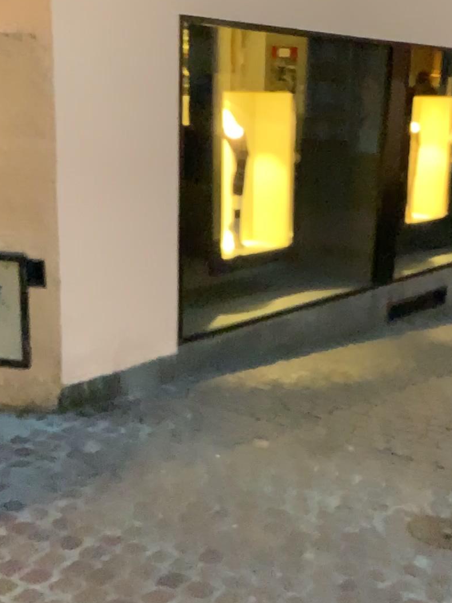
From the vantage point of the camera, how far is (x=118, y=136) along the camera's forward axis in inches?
172

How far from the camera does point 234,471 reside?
375 centimetres

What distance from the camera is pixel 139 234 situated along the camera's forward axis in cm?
456

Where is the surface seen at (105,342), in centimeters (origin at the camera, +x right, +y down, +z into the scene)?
(-59, 20, 457)

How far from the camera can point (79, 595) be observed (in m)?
2.71

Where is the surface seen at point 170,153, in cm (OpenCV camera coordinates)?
(-27, -73, 459)

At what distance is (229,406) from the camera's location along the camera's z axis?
4.56m

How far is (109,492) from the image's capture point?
3.48m

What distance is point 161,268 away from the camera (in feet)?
15.5

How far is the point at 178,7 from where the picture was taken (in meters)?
4.52

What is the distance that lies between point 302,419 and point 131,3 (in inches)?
82.4

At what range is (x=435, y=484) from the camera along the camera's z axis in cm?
373

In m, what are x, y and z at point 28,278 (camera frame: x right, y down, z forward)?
(-0.91, -0.11, 4.30)
